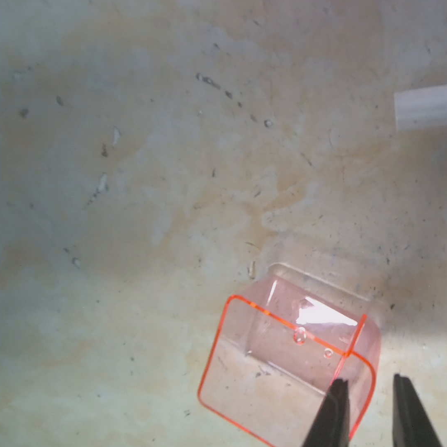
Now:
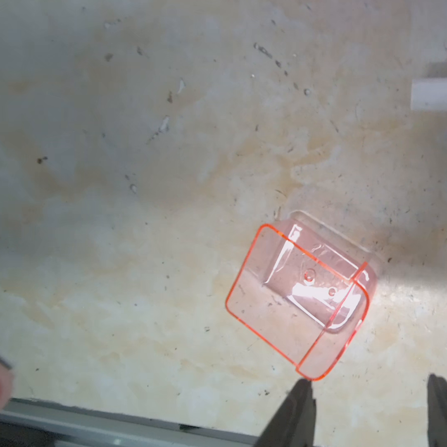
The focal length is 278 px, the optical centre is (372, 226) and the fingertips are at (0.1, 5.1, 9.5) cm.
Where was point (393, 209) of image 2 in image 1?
[390, 247]
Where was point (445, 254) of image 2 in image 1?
out of view
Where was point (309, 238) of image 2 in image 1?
[293, 295]
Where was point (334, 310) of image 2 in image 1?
[334, 372]
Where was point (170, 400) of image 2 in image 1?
out of view
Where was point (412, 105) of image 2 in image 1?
[398, 125]
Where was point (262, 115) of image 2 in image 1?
[218, 157]
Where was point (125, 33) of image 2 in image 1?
[39, 82]
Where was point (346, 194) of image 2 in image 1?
[331, 237]
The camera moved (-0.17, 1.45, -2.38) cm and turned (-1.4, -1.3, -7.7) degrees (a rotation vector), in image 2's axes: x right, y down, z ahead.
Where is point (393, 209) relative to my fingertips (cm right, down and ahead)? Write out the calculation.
Match in image 1: (390, 247)
Lens distortion: small
Without the rotation = (390, 247) rotated by (1.4, 1.3, 7.7) degrees = (394, 243)
Disparity in y = 243 − 209 = 34 px
Pixels from centre = 243 − 226 = 17 px
Depth = (focal length × move down − pixels from centre × move ahead) / disparity = (278 × 1.45 − 17 × (-2.38)) / 34 = (403.1 − (-40.46)) / 34 = 443.56 / 34 = 13.0 cm
Right of the camera = (x − centre x) × depth / focal length = (393 − 372) × 13.0 / 278 = 1.0 cm
Down from the camera = (y − centre y) × depth / focal length = (209 − 226) × 13.0 / 278 = -0.8 cm
Offset = (right, down, depth) − fingertips = (1.0, -0.8, 13.0) − (0.1, 5.1, 9.5) = (0.9, -5.9, 3.5) cm
Would the fingertips close on that exact spot? no
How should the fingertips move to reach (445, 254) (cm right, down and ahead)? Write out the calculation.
Match in image 1: out of view, so can't triangulate
Estimated depth ≈ 14.2 cm
Right of the camera = (x − centre x) × depth / focal length = (445 − 372) × 14.2 / 278 = 3.7 cm
Down from the camera = (y − centre y) × depth / focal length = (254 − 226) × 14.2 / 278 = 1.4 cm
Offset = (right, down, depth) − fingertips = (3.7, 1.4, 14.2) − (0.1, 5.1, 9.5) = (3.6, -3.7, 4.7) cm
Would the fingertips close on that exact spot? no
